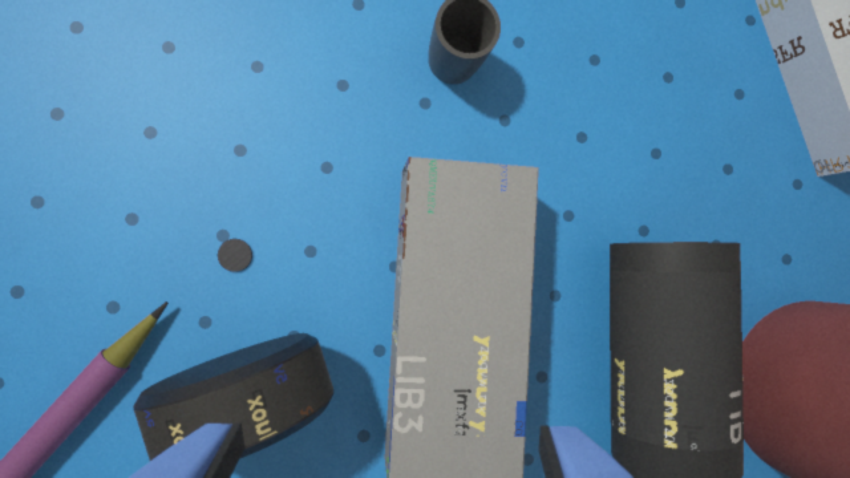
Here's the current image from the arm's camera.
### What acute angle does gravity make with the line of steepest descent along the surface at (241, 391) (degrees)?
~71°.

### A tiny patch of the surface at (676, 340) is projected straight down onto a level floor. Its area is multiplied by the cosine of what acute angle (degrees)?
~29°.

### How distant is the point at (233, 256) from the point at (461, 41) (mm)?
~181 millimeters.

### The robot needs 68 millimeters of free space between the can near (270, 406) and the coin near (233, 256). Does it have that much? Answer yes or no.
No.

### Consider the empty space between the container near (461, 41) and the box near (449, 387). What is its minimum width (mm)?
~52 millimeters.

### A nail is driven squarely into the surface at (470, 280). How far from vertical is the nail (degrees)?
~0°.

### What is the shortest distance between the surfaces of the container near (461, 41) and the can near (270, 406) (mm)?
~158 millimeters.

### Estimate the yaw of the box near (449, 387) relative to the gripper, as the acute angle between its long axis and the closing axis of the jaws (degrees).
~87°.

